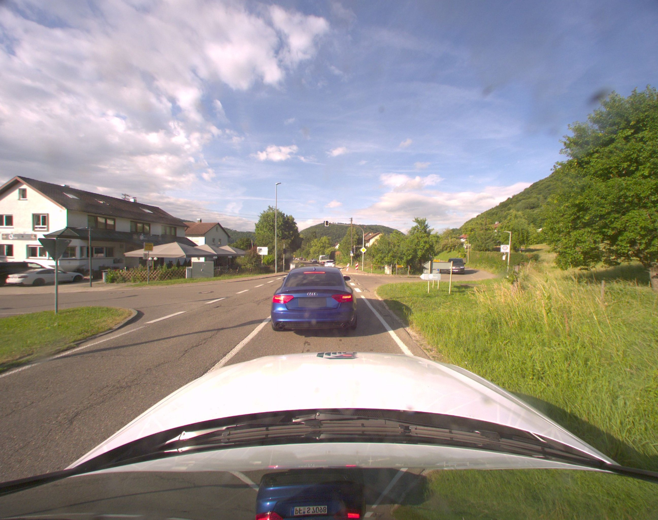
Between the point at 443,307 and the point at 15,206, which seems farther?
the point at 15,206

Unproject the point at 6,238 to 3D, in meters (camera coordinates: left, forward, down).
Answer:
(33.63, 25.35, -2.03)

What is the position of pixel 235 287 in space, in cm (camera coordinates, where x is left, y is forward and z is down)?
(633, 1595, 184)

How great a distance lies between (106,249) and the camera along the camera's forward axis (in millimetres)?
31185

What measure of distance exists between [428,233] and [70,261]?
122 ft

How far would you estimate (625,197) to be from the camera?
8655mm

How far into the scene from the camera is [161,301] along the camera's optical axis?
427 inches

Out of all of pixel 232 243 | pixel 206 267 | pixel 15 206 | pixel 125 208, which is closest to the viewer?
pixel 206 267

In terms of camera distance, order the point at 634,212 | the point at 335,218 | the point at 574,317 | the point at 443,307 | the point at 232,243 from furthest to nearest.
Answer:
the point at 335,218
the point at 232,243
the point at 634,212
the point at 443,307
the point at 574,317

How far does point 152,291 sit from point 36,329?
32.4 ft

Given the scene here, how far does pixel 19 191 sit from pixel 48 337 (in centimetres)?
3323

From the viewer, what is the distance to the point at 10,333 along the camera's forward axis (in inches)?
253

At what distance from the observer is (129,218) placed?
30.4m

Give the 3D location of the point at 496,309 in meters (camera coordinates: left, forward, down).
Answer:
(-3.89, 5.87, 1.20)

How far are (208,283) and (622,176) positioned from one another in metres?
24.4

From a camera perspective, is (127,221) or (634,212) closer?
(634,212)

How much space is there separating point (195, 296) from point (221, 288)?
4075 mm

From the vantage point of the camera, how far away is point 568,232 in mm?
10247

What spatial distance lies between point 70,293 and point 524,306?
25.2 m

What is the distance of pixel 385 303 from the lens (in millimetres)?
8268

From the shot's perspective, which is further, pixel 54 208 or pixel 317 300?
pixel 54 208

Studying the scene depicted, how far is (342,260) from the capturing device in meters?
66.2

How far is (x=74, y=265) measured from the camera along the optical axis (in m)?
24.1
